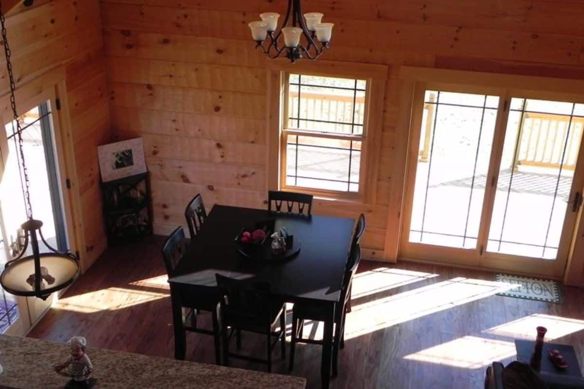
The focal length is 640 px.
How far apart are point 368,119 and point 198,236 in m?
2.02

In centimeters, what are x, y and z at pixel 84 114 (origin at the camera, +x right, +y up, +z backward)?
(-195, 76, -603)

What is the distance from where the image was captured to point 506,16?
17.9 ft

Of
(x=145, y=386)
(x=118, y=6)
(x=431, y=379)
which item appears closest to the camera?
(x=145, y=386)

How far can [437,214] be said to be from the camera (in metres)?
6.48

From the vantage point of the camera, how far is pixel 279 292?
4.48 meters

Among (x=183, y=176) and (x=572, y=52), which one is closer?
(x=572, y=52)

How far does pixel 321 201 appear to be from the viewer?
6.48m

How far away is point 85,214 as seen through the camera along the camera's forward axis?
6246 millimetres

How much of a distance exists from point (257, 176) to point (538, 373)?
340 centimetres

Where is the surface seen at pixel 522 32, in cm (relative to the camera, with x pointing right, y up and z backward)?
(198, 139, -548)

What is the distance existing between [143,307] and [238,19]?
9.14 feet

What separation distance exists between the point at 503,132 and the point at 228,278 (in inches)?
122

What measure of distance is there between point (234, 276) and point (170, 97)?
2450mm

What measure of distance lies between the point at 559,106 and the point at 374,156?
173 centimetres

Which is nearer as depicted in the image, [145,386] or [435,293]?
[145,386]

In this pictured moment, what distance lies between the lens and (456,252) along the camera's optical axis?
6523 millimetres

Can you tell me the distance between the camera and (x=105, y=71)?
636 cm

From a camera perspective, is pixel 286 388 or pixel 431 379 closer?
pixel 286 388

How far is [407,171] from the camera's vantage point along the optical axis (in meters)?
6.25

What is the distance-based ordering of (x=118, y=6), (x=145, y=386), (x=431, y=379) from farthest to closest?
(x=118, y=6), (x=431, y=379), (x=145, y=386)

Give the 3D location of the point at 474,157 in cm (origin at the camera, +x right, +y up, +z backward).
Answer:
(175, 36, -615)

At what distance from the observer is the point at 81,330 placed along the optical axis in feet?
18.0
